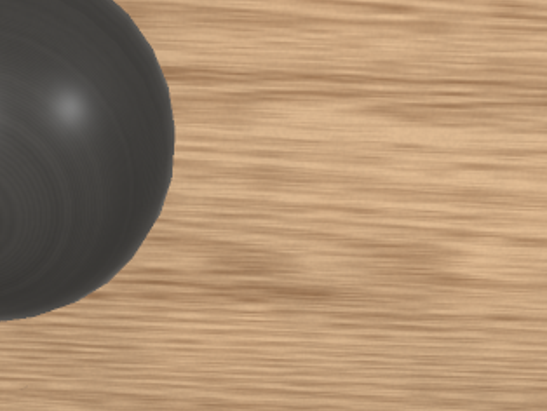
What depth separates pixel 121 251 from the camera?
13.6 centimetres

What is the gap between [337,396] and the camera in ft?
0.677

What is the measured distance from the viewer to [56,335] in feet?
0.633

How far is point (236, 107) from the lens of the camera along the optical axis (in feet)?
0.578

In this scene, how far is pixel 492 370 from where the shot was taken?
0.679 ft

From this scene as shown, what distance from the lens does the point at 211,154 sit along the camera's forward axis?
0.589 feet

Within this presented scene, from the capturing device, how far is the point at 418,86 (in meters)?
0.178

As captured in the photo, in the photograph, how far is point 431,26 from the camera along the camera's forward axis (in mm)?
174

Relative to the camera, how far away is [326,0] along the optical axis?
0.557 feet
